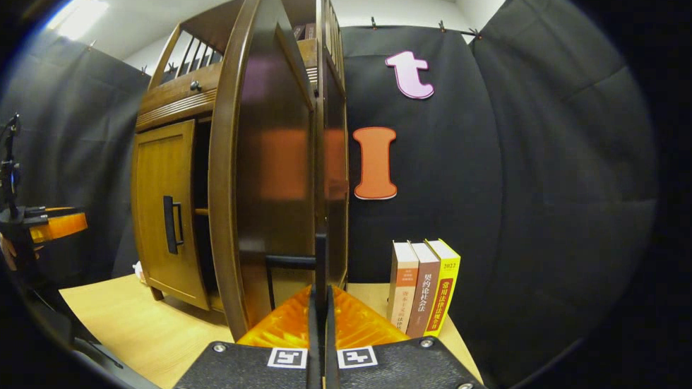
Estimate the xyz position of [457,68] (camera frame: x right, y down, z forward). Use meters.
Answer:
(0.585, -0.690, 0.863)

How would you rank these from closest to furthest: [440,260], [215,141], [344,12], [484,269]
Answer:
[215,141] → [440,260] → [484,269] → [344,12]

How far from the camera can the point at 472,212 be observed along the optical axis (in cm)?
86.2

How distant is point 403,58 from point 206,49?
3.136 ft

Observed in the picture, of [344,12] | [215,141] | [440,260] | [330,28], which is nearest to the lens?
[215,141]

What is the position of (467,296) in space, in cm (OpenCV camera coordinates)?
(58.9, 55.3, 85.7)

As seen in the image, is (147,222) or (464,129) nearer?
(147,222)

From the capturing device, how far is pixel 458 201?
873mm

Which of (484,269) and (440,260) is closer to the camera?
(440,260)

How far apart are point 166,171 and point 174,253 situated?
227mm

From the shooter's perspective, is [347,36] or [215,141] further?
[347,36]

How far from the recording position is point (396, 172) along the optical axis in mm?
910

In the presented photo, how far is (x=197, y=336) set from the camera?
1.190 ft

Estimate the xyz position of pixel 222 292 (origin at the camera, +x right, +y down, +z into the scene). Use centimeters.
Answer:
(-5.5, 5.3, 8.3)

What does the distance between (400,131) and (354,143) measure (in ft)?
0.671

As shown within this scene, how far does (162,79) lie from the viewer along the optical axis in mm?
1073

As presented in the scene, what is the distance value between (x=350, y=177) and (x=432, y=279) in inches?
23.79

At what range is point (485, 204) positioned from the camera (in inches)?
33.52

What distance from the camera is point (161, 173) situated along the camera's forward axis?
0.422 meters

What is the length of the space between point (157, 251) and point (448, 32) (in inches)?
68.19

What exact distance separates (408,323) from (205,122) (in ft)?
2.283

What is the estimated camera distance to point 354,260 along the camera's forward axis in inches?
36.51

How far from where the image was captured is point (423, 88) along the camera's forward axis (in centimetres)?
88.9
